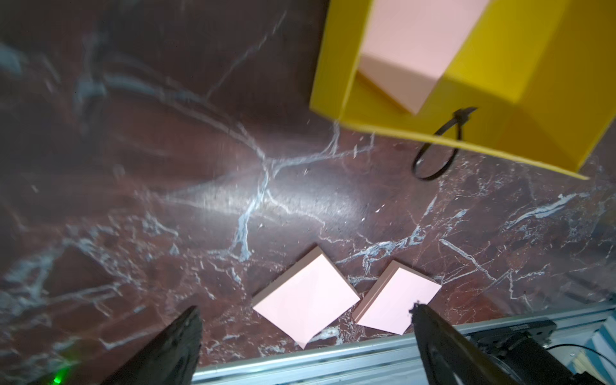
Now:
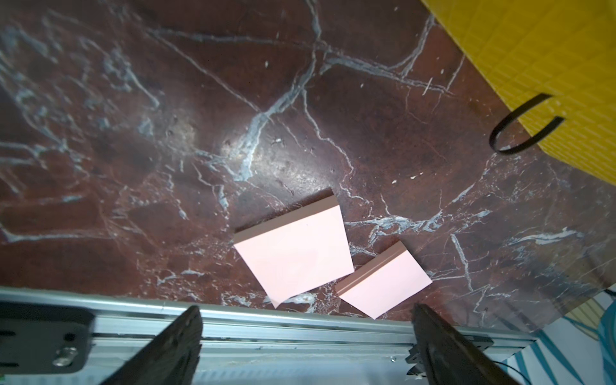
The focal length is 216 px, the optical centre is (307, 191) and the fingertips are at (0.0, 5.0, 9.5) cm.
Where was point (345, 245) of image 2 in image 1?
[341, 280]
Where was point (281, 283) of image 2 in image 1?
[302, 325]
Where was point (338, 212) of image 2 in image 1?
[323, 258]
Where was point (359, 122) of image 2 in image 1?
[314, 192]
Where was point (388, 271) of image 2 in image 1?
[392, 288]
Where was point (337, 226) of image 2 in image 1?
[327, 269]
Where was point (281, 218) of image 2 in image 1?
[283, 275]
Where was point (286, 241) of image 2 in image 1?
[292, 292]
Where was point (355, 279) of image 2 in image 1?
[366, 304]
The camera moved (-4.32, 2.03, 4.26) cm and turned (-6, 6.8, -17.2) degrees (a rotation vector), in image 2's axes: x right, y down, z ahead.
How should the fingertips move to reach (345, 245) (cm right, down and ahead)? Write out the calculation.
Match in image 1: (341, 280)
Lens distortion: small
Without the rotation = (341, 280) rotated by (6, -6.8, 17.2) degrees = (291, 257)
Shift in x = 291 − 345 = -54 px
Pixels from centre = 291 − 307 = -16 px
Depth = (focal length × move right − pixels from centre × move ahead) ÷ shift = (216 × (-4.32) − (-16) × 4.26) ÷ (-54) = (-933.12 − (-68.16)) ÷ (-54) = -864.96 ÷ (-54) = 16.0 cm
Right of the camera ≈ 2.8 cm
Down from the camera ≈ 3.7 cm
Offset = (right, down, depth) − fingertips = (2.8, 3.7, 16.0) − (0.0, 5.0, 9.5) = (2.8, -1.3, 6.5) cm
Is that point where the fingertips would close? no
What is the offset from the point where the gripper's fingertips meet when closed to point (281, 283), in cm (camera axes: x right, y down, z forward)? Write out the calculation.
Match in image 1: (302, 325)
Lens distortion: small, but non-square pixels can throw off triangulation
Depth by eye ≈ 17.5 cm
Right of the camera ≈ -2.1 cm
Down from the camera ≈ 6.9 cm
Offset = (right, down, depth) − fingertips = (-2.1, 6.9, 17.5) − (0.0, 5.0, 9.5) = (-2.1, 1.9, 8.0) cm
Is that point where the fingertips would close? no
